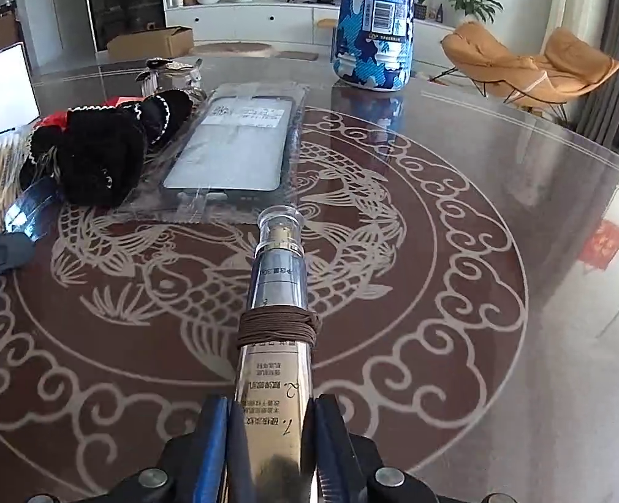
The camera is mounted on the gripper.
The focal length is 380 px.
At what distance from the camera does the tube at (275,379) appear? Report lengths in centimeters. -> The estimated depth of the tube at (275,379) from the camera is 10.3 centimeters.
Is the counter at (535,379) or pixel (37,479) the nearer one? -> Between the counter at (535,379) and pixel (37,479), the lens is nearest to pixel (37,479).
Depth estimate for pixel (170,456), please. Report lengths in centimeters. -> The distance from the camera to pixel (170,456) is 7.5 centimeters.
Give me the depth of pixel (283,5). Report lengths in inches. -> The range from the camera to pixel (283,5) is 87.5 inches.
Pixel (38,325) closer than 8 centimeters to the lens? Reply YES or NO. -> NO
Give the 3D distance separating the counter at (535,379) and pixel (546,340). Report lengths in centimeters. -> In the real scene, the counter at (535,379) and pixel (546,340) are separated by 2.5 centimeters, point to point.
